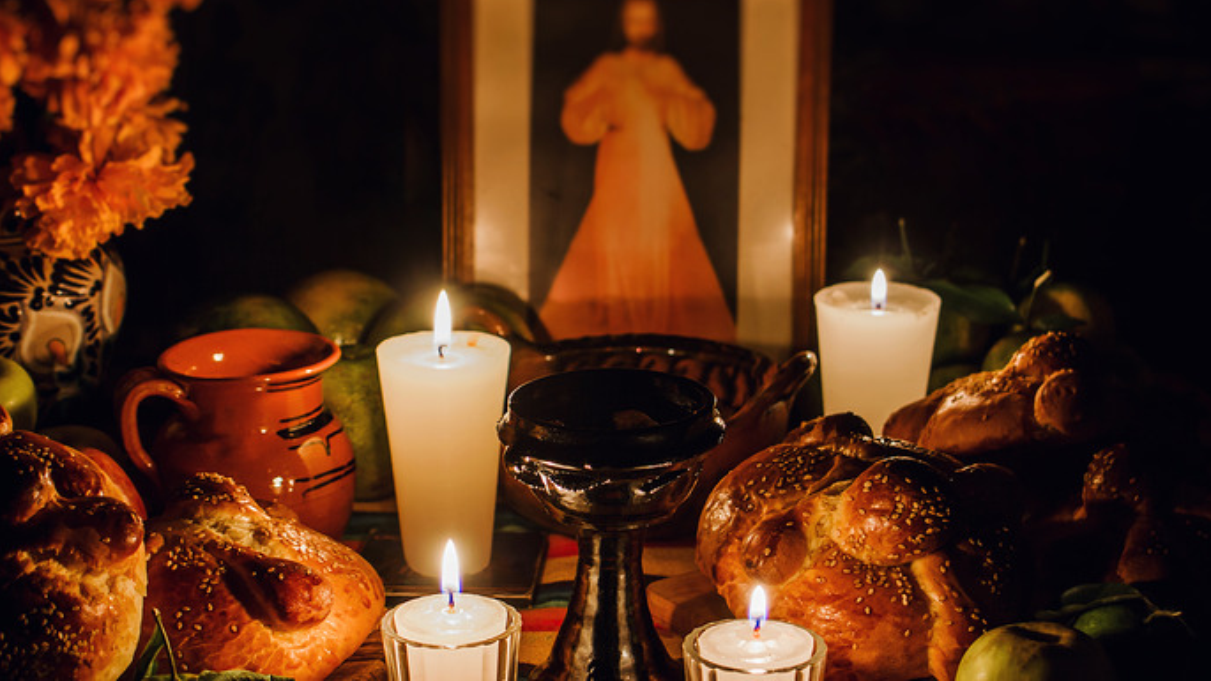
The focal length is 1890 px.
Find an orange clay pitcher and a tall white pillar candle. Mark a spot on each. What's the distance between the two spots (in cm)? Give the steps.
Orange clay pitcher: at (248, 420), depth ≈ 115.0 cm
Tall white pillar candle: at (442, 437), depth ≈ 117.7 cm
Offset across the image ≈ 11.7 cm
Depth offset = 117.7 - 115.0 = 2.7 cm
Distance = sqrt(offset across the image^2 + depth offset^2) = sqrt(11.7^2 + 2.7^2) = 12.0 cm
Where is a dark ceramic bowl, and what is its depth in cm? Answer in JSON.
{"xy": [681, 356], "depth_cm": 128.5}
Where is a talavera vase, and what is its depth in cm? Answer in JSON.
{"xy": [15, 287], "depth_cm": 120.4}
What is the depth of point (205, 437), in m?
1.150
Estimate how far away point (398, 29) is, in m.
1.366
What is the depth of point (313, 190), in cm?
138.4
